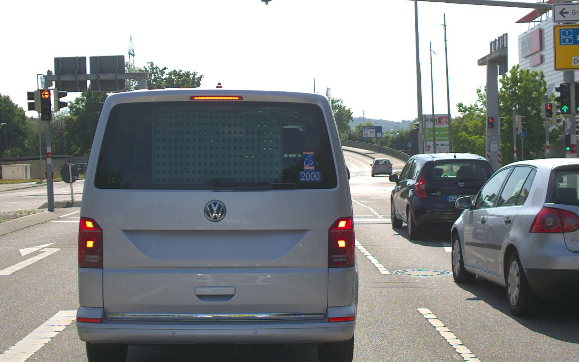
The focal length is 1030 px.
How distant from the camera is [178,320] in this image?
20.9 feet

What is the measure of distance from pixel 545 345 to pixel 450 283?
13.0 ft

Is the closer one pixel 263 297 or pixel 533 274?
pixel 263 297

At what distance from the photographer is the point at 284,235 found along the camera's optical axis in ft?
21.9

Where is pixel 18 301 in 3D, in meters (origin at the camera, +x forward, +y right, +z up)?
(10.82, -2.82, -1.29)

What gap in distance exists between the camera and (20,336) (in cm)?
871

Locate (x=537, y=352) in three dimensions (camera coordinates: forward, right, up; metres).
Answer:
(8.11, 1.96, -1.37)

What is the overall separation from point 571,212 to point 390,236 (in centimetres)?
996

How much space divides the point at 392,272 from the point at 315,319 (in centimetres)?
707

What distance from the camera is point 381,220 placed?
22.9m

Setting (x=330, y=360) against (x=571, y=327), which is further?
(x=571, y=327)

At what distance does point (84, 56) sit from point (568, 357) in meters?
47.9

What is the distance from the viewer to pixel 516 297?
9.81 m

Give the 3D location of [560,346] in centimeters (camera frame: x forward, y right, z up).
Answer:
(836, 221, -136)

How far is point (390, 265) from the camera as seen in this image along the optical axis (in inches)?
557

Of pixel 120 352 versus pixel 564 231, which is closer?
pixel 120 352

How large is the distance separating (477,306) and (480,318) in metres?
0.77

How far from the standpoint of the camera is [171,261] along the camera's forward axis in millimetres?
6431

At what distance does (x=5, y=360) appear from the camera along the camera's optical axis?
7715 millimetres

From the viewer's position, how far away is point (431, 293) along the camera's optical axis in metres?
11.4

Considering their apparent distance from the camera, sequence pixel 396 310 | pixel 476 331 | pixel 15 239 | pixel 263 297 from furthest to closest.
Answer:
1. pixel 15 239
2. pixel 396 310
3. pixel 476 331
4. pixel 263 297

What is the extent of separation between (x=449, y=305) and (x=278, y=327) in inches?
174

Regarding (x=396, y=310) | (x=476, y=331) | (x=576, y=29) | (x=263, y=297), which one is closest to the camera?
(x=263, y=297)
